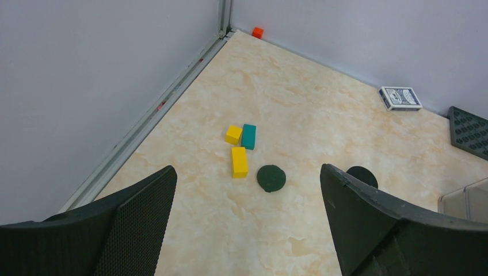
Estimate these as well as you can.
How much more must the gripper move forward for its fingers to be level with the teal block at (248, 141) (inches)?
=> 8.7
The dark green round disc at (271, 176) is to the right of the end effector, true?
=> Yes
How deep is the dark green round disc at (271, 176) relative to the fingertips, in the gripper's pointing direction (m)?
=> 0.155
